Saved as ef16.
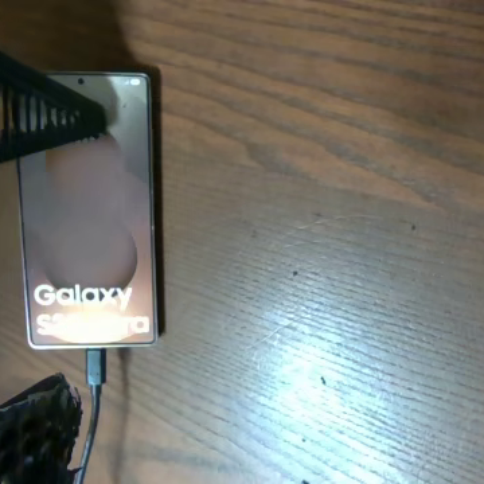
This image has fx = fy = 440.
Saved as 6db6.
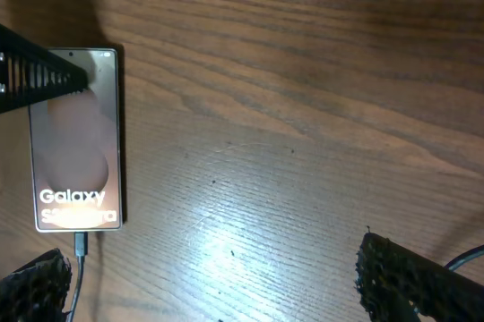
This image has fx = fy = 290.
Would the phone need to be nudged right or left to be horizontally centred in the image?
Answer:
right
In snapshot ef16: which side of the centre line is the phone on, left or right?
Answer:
left
